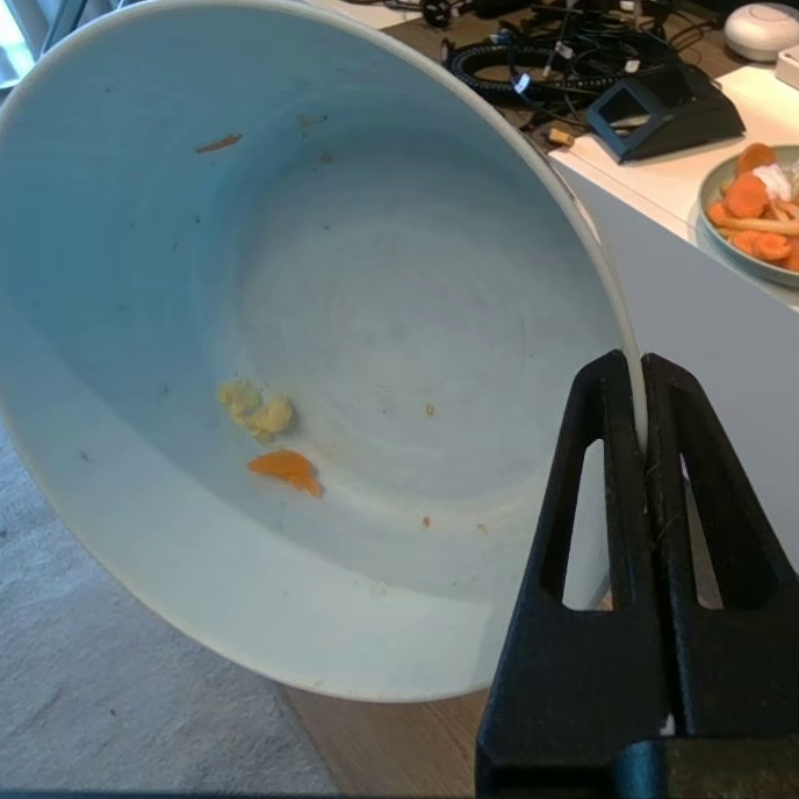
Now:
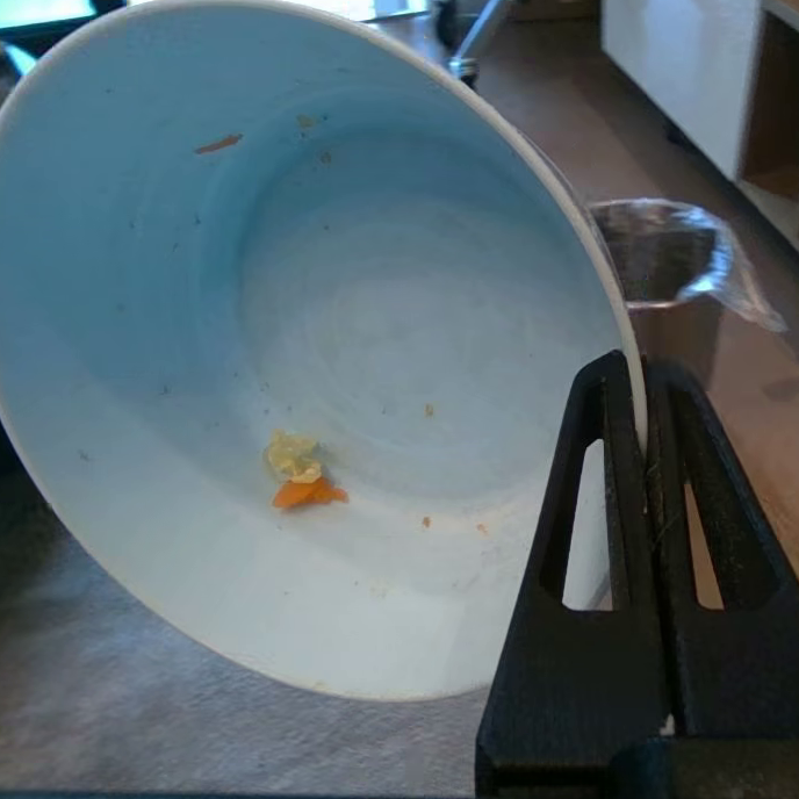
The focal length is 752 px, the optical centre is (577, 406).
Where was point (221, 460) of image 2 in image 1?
moved
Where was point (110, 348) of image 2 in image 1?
moved
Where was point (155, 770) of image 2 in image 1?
out of view
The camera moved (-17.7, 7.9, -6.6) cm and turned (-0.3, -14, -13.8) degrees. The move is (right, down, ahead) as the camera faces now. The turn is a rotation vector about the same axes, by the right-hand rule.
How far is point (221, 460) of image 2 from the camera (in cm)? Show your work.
Match in image 1: it moved, so can't triangulate
Depth: about 14.9 cm
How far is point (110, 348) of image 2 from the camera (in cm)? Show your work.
Match in image 1: it moved, so can't triangulate
Depth: about 13.5 cm
